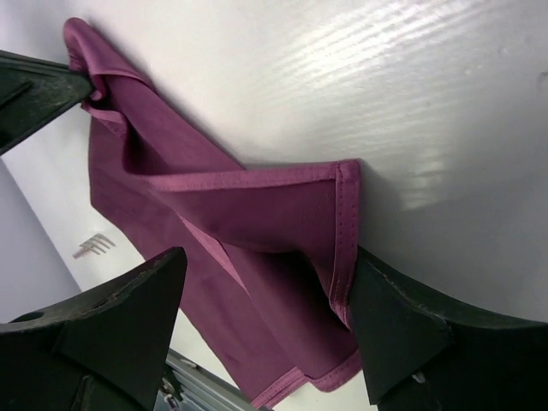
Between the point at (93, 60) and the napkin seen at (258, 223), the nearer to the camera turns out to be the napkin seen at (258, 223).
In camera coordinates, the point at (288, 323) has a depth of 0.16 m.
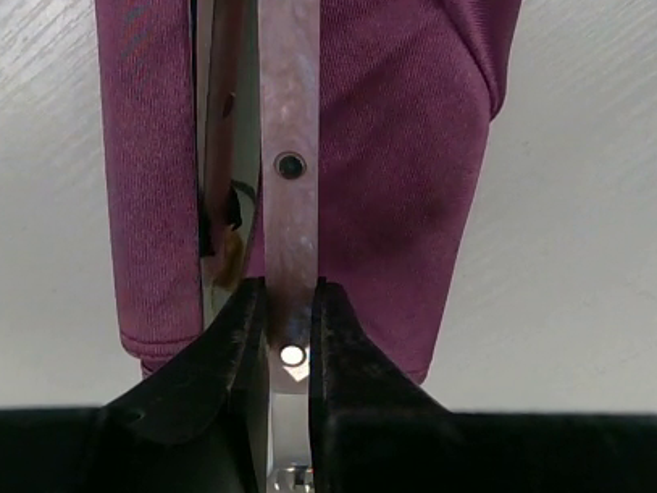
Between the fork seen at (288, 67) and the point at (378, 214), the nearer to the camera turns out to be the fork seen at (288, 67).
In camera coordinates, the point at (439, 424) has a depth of 0.03 m.
